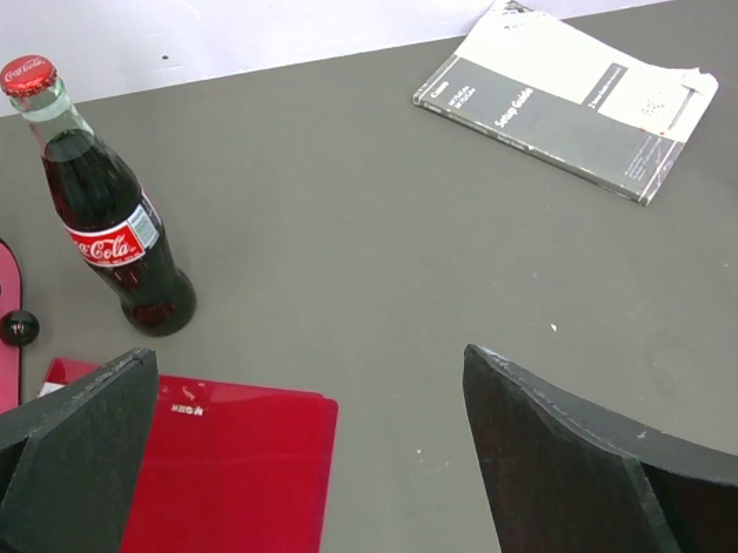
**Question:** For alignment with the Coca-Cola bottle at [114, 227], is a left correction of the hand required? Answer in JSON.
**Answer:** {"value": true}

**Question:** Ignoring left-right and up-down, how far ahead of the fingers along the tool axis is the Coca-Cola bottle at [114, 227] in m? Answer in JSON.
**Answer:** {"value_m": 0.167}

